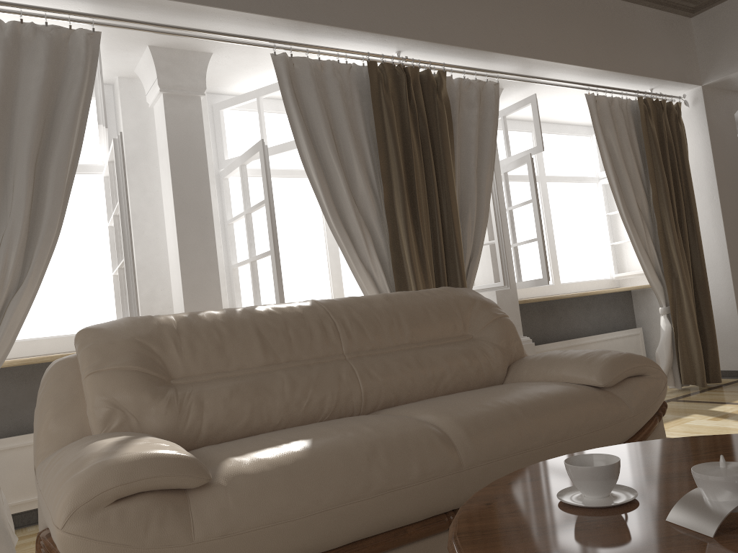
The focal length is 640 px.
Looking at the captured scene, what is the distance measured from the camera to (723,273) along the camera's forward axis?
4.98 m

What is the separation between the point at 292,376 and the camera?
2219 mm

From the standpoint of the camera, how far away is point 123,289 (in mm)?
3221

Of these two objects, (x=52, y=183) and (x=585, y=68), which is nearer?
(x=52, y=183)

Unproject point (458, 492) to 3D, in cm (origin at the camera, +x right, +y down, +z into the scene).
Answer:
(26, 62, 184)

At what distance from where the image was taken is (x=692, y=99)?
5.10 meters

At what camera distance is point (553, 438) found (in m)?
2.05

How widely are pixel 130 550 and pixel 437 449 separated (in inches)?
33.5

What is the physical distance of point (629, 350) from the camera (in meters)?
5.41

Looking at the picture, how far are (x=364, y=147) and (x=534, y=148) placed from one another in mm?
1582

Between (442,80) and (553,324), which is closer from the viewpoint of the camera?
(442,80)

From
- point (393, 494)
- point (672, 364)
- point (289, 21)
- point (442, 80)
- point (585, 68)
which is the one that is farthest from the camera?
point (672, 364)

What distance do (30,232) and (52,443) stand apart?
110 centimetres

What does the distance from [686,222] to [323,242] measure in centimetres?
282

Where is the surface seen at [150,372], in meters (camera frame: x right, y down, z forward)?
(-0.69, 0.30, 2.02)

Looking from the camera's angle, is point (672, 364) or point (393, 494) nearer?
point (393, 494)

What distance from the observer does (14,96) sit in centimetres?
266

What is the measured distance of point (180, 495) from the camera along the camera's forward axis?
1499 millimetres

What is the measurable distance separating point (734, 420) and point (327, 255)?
2577 mm

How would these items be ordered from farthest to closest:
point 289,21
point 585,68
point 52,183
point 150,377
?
point 585,68
point 289,21
point 52,183
point 150,377

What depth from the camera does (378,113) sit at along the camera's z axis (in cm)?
350

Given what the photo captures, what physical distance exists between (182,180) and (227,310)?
1220 mm

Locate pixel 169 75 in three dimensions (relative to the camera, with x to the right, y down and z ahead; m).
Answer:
(-1.03, -1.05, 3.32)
